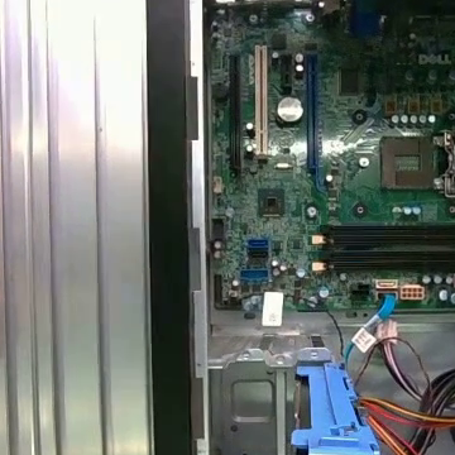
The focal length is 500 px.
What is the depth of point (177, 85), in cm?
24.6
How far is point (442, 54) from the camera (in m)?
0.401
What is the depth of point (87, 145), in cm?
41.9
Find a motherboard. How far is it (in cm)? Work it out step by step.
Location: (335, 109)
Endpoints: (360, 19), (360, 310)
Span in the image = 310 - 19 = 291 px
Physical span ≈ 23.1 cm
Depth = focal length · physical span / span in the image = 500 · 23.1 / 291 = 39.7 cm
